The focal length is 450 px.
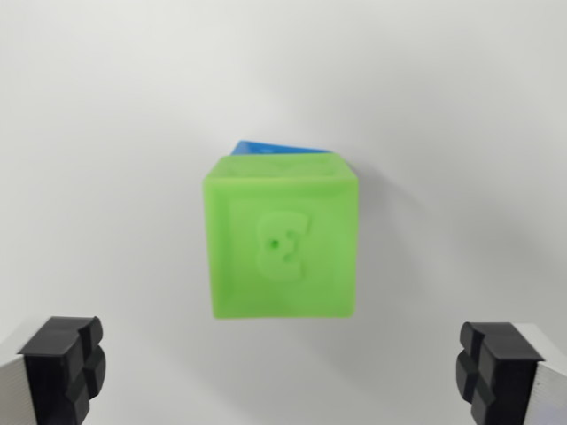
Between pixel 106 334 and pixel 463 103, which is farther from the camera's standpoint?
pixel 106 334

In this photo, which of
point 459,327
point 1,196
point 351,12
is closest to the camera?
point 351,12

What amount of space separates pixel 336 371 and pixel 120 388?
0.14m

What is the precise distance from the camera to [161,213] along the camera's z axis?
266 mm

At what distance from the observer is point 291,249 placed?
165mm

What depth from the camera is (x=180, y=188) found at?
26.2cm

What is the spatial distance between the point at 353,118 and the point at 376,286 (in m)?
0.10

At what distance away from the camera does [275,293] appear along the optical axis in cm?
16.9

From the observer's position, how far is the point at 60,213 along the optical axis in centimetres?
26.6

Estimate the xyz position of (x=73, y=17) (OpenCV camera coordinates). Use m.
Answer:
(-0.113, -0.103, 0.236)

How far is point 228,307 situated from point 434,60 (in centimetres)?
17.2

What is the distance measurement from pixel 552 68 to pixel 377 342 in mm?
189

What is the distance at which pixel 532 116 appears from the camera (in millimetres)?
251

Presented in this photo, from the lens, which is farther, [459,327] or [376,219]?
[459,327]

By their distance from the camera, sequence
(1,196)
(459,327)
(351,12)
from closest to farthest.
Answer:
(351,12) < (1,196) < (459,327)

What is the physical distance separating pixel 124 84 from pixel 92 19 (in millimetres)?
35

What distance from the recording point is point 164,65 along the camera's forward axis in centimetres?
24.3

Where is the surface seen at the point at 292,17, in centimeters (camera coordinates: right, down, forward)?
(0.1, -10.3, 23.6)

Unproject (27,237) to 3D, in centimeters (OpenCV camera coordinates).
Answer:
(-15.8, 1.4, 27.1)

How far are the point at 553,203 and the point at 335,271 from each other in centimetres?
17.0

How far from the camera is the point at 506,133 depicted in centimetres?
25.4

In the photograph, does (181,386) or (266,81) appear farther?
(181,386)

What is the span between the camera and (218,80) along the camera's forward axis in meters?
0.24
